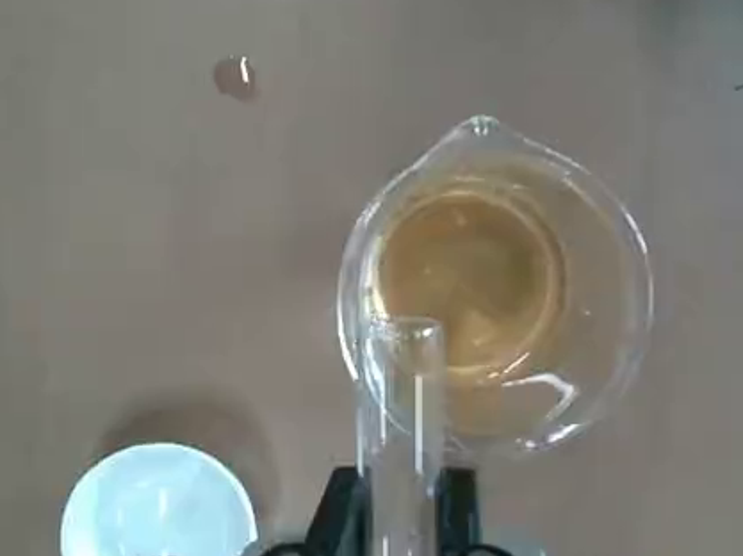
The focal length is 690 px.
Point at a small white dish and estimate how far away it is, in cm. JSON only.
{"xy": [157, 501], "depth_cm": 24.3}
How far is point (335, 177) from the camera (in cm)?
26.0
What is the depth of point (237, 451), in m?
0.264
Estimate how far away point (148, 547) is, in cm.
24.4
